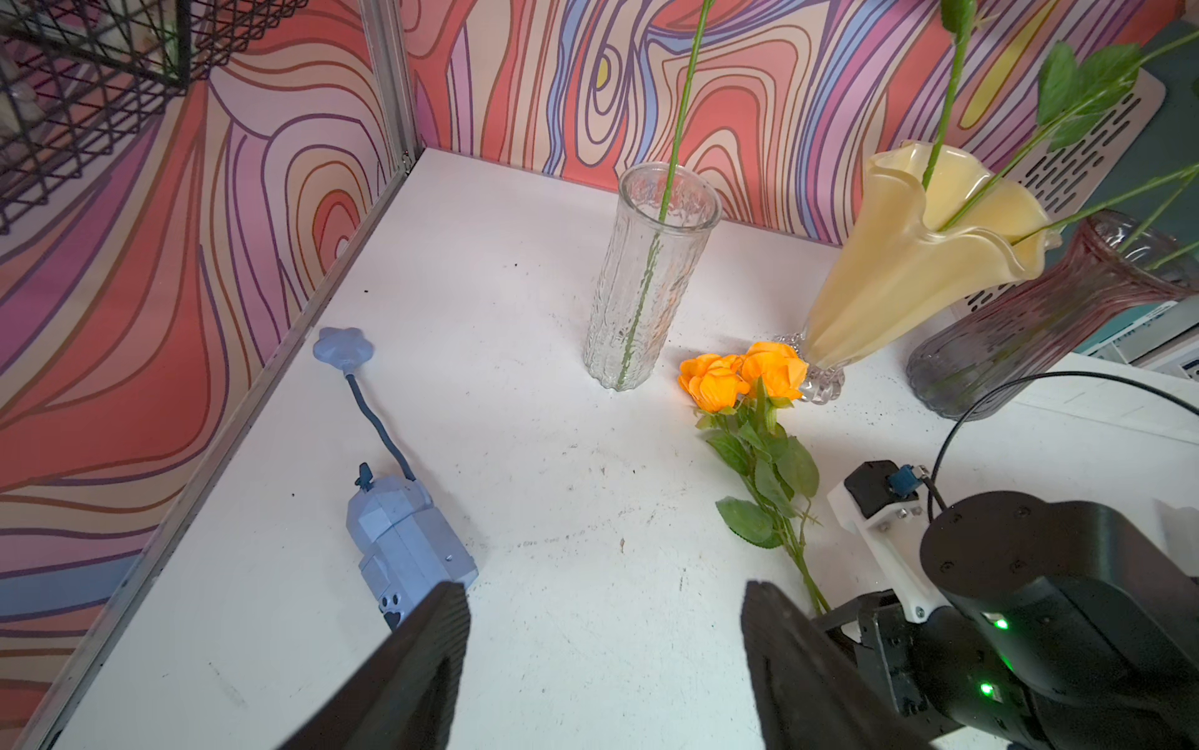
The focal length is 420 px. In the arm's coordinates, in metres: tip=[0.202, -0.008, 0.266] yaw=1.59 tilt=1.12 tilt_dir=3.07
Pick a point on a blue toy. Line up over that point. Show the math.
Blue toy: at (401, 539)
Going straight down, the gripper lands at: (535, 671)
Offset right in the picture ≈ -0.097 m
Offset up in the picture ≈ 0.065 m
Picture right, in the arm's axes = (cos(yaw), sin(yaw)) = (cos(1.59), sin(1.59)) = (-0.019, 1.000)
Picture up, in the arm's axes = (-sin(yaw), cos(yaw)) = (-1.000, -0.019)
Move = offset right × picture right + offset up × picture up = -0.097 × (-0.019, 1.000) + 0.065 × (-1.000, -0.019) = (-0.063, -0.098) m
New position = tip + move = (0.202, -0.008) + (-0.063, -0.098) = (0.139, -0.106) m
Distance to move = √((-0.063)² + (-0.098)²) = 0.117 m
Already lined up (within 0.02 m)? 0.117 ≥ 0.02, so no
